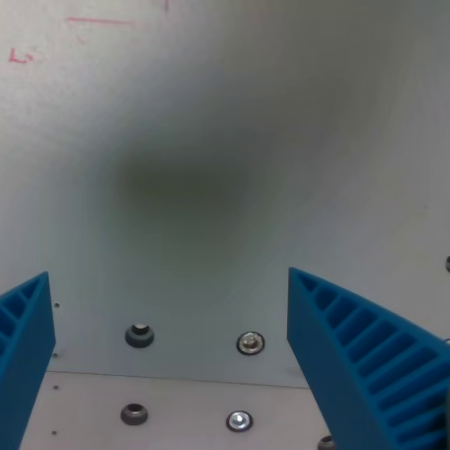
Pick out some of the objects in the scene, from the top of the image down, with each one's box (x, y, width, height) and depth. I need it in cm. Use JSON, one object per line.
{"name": "metal screw", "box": [236, 332, 28, 23], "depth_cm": 38.2}
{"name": "metal screw", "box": [227, 411, 26, 21], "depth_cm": 40.2}

